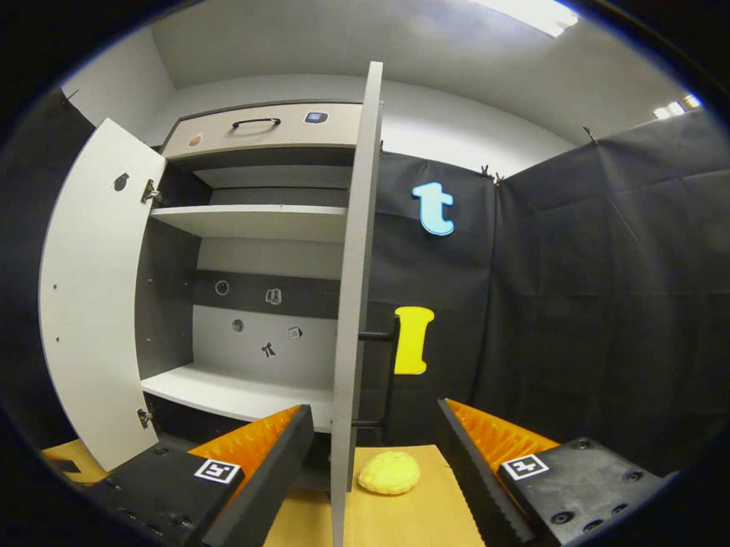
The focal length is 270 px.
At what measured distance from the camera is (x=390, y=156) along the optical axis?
1.146 meters

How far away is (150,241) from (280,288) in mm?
396

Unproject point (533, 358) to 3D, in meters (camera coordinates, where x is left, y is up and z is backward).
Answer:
(-0.618, -0.348, -0.793)

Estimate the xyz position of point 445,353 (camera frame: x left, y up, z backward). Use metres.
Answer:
(-0.338, -0.379, -1.046)

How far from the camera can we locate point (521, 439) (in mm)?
78

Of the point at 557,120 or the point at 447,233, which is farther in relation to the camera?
the point at 557,120

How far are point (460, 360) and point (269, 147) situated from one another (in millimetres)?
1109

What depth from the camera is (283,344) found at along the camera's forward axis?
2.364 ft

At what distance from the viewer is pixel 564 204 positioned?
2.515 feet

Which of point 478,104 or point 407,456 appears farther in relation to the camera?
point 478,104

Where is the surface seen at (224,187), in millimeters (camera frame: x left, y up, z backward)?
(437, 310, -716)

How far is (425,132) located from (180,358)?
1868mm

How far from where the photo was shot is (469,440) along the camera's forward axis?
8.8 cm

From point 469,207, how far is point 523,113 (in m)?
1.872

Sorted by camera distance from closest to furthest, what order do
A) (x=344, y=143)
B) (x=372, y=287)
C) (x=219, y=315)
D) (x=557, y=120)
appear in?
(x=344, y=143) → (x=219, y=315) → (x=372, y=287) → (x=557, y=120)

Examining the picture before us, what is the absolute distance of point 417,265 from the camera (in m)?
1.073

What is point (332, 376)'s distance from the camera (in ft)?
2.361

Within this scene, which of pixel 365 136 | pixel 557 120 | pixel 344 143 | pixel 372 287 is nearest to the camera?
pixel 365 136

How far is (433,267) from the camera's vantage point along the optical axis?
1.082 meters

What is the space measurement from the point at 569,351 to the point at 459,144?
1493 millimetres

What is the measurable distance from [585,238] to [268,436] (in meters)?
0.997

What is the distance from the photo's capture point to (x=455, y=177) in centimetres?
116.8

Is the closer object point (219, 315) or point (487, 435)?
point (487, 435)
